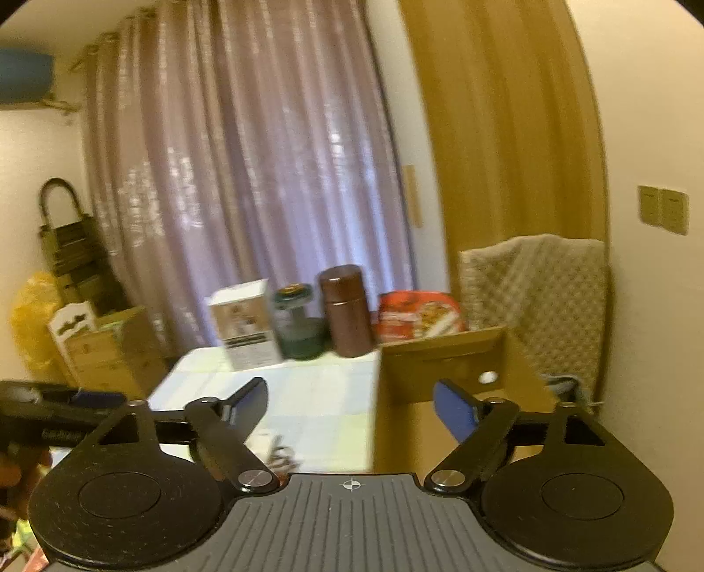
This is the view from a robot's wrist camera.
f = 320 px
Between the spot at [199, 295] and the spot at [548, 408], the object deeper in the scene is the spot at [199, 295].
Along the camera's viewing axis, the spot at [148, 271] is 1.71 meters out.
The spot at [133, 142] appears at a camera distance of 1.42 meters.
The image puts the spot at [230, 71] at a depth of 1.27 meters.
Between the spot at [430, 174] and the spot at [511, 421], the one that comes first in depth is the spot at [511, 421].
